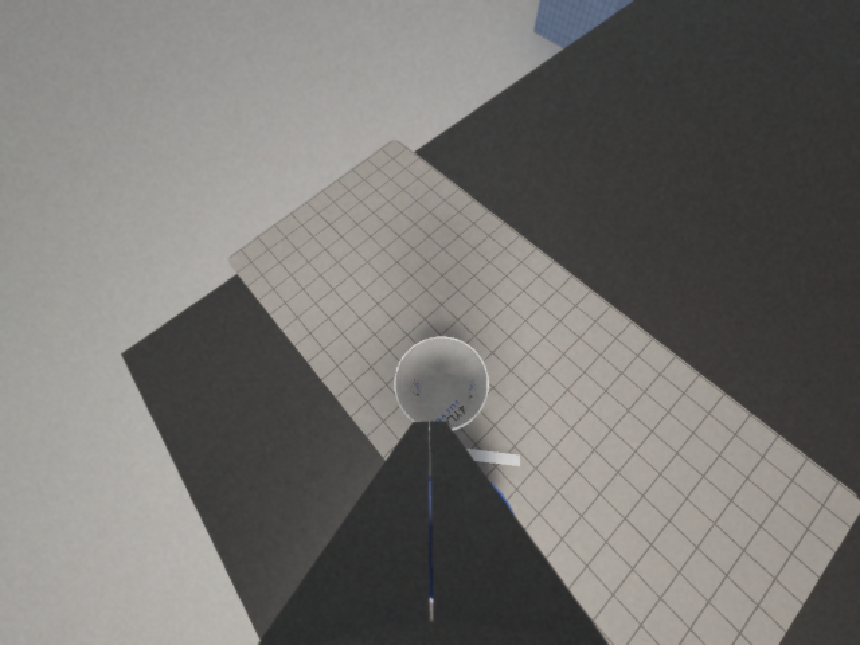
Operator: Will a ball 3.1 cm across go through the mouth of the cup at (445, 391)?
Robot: yes
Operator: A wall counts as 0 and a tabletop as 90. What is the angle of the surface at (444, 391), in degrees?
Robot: approximately 90 degrees
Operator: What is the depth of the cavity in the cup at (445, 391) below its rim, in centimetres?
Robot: approximately 8.4 cm
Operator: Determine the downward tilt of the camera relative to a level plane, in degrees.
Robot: approximately 69 degrees
